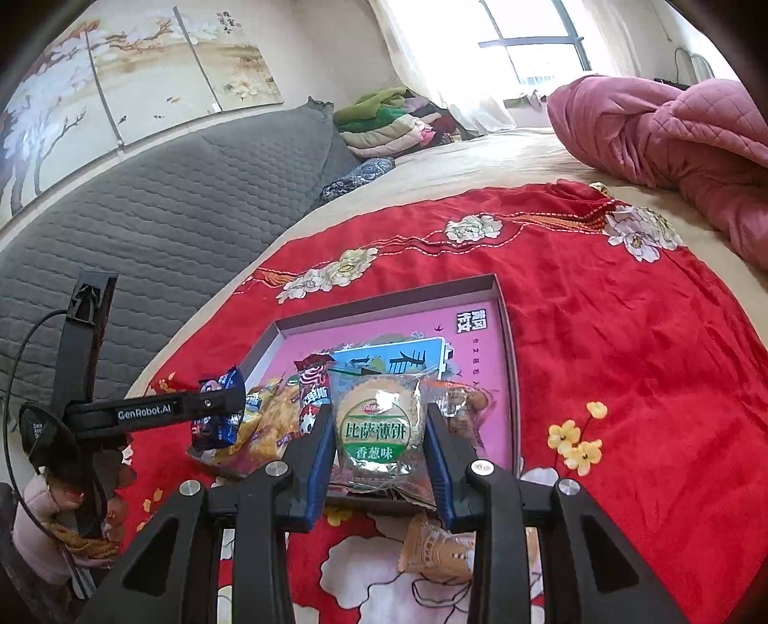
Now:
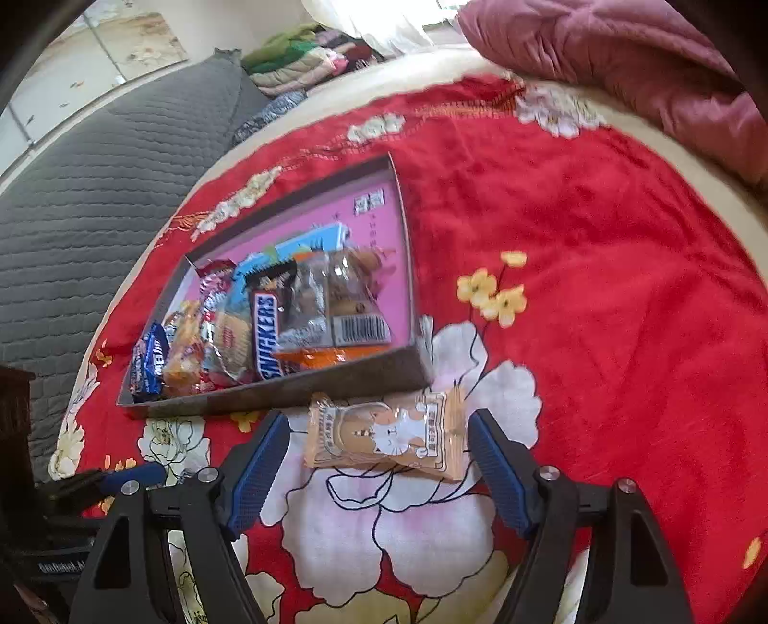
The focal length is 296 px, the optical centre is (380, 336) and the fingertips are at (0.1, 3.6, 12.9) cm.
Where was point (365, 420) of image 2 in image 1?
[462, 546]
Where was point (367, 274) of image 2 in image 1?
[475, 413]
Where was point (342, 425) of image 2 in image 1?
[442, 547]
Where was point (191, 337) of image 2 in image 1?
[287, 424]
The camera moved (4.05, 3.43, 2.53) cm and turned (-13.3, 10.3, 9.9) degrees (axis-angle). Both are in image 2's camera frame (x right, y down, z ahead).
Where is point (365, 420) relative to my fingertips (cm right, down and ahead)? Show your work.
In image 1: (462, 546)
Lens distortion: too large to triangulate
Depth ~ 12.3 cm
Right of the camera = (x - centre x) * depth / focal length = (365 - 380) * 12.3 / 296 = -0.6 cm
Down from the camera = (y - centre y) * depth / focal length = (420 - 336) * 12.3 / 296 = 3.5 cm
Offset = (right, down, depth) - fingertips = (-0.6, 3.5, 12.3) - (0.1, 3.6, 12.9) = (-0.7, -0.1, -0.6) cm
Between the fingers? yes
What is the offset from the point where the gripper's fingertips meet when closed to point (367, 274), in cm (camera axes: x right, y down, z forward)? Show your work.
In image 1: (475, 413)
Lens distortion: too large to triangulate
Depth ~ 16.7 cm
Right of the camera = (x - centre x) * depth / focal length = (367 - 380) * 16.7 / 296 = -0.7 cm
Down from the camera = (y - centre y) * depth / focal length = (274 - 336) * 16.7 / 296 = -3.5 cm
Offset = (right, down, depth) - fingertips = (-0.7, -3.5, 16.7) - (0.1, 3.6, 12.9) = (-0.8, -7.1, 3.8) cm
Between the fingers? no
